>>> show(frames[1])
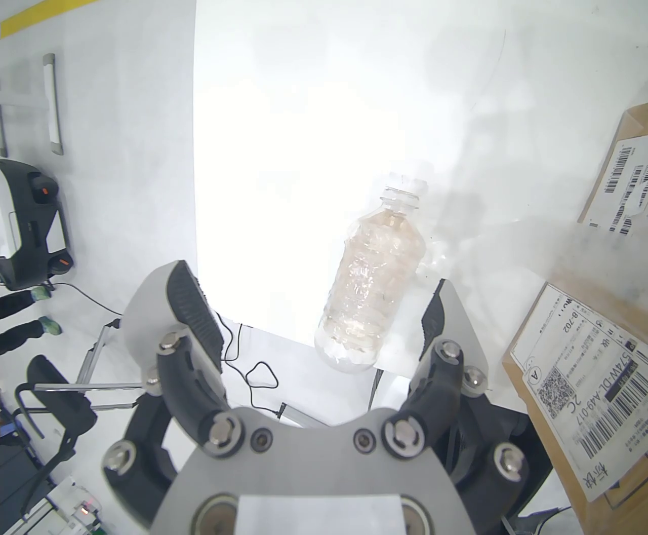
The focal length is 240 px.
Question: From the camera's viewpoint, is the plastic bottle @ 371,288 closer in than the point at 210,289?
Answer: Yes

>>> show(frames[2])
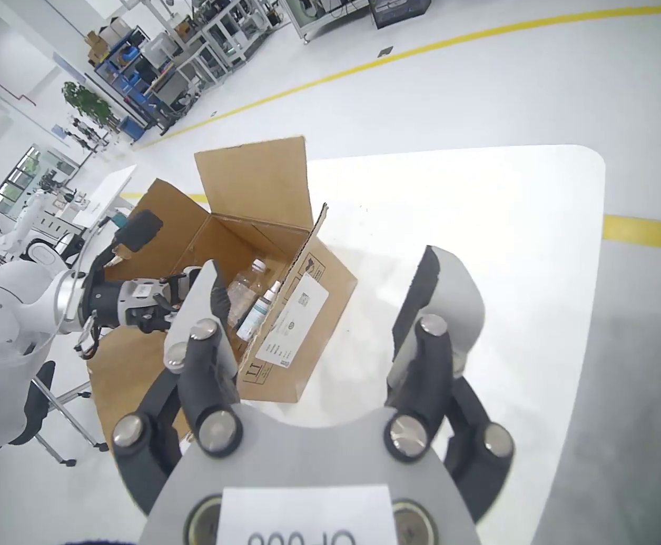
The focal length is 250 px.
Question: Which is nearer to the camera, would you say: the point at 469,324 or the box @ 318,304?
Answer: point at 469,324

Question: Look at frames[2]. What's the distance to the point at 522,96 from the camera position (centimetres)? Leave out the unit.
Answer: 118.8

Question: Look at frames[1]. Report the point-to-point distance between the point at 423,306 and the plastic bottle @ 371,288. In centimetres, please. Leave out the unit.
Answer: 6.3

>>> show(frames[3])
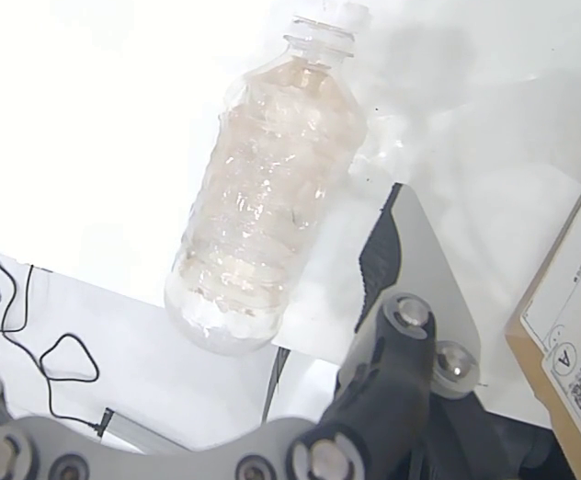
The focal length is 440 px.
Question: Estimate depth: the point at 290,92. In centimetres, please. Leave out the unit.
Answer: 23.5

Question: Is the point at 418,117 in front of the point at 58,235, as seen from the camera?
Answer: Yes

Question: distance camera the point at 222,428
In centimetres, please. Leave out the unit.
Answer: 120.7

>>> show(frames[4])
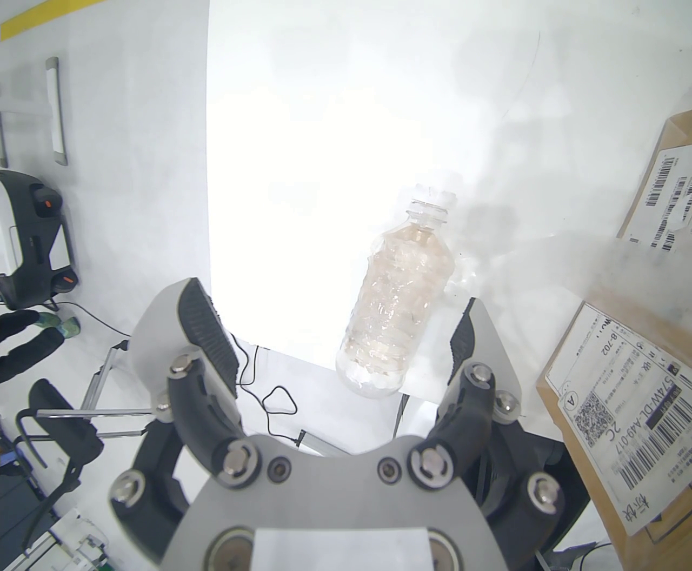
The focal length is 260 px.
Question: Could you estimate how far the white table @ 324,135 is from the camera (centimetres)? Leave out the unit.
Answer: 22.7

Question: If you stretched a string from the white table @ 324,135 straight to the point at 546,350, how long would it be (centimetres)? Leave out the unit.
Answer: 28.1

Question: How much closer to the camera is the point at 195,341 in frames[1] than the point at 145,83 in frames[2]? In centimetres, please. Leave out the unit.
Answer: 443.2

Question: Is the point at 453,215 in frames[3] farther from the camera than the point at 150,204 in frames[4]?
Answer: No

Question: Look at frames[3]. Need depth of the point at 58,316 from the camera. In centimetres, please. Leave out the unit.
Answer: 109.9

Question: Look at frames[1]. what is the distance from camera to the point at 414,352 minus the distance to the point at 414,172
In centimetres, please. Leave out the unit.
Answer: 5.6

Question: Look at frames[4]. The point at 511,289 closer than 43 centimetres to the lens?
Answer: Yes

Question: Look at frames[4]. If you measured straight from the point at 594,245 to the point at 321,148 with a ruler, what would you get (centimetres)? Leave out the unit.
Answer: 23.9

